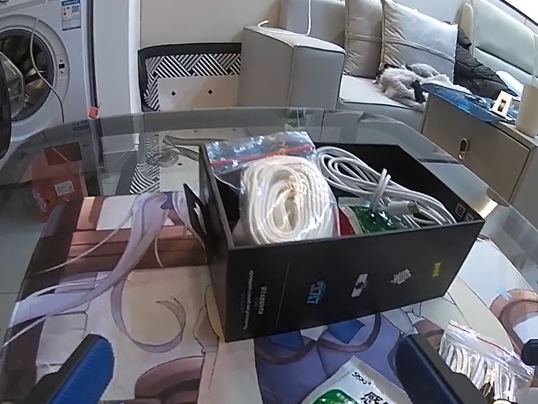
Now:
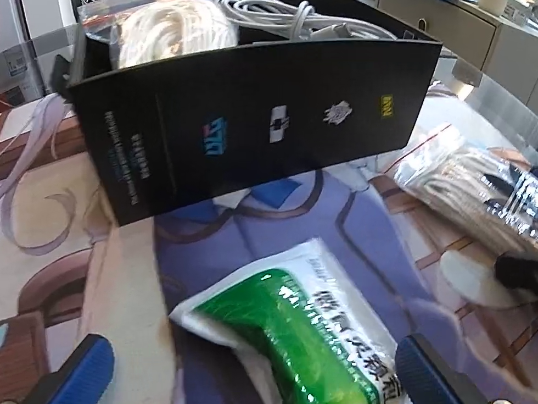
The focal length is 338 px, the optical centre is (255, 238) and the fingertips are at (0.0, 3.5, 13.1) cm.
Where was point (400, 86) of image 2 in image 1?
[448, 255]
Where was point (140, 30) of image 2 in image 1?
[264, 187]
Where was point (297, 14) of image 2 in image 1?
[379, 182]
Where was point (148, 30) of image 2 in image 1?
[270, 188]
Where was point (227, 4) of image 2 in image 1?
[323, 162]
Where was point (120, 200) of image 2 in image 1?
[234, 325]
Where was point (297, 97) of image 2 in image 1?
[377, 267]
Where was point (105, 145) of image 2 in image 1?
[240, 289]
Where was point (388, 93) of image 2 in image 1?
[439, 260]
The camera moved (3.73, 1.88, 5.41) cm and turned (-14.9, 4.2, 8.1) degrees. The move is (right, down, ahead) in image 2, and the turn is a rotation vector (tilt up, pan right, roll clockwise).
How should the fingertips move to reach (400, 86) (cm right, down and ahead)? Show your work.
Match in image 1: (448, 255)
Lens distortion: too large to triangulate
Depth ≈ 15.0 cm
Right of the camera ≈ 7.5 cm
Down from the camera ≈ -7.8 cm
From the fingertips = (right, down, depth) - fingertips = (7.5, -7.8, 15.0) - (0.0, 3.5, 13.1) = (7.5, -11.3, 1.9) cm
Between the fingers? no
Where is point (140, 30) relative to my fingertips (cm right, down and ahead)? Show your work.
Match in image 1: (264, 187)
Lens distortion: too large to triangulate
Depth ≈ 13.2 cm
Right of the camera ≈ -5.5 cm
Down from the camera ≈ -9.9 cm
From the fingertips = (right, down, depth) - fingertips = (-5.5, -9.9, 13.2) - (0.0, 3.5, 13.1) = (-5.5, -13.4, 0.1) cm
Between the fingers? no
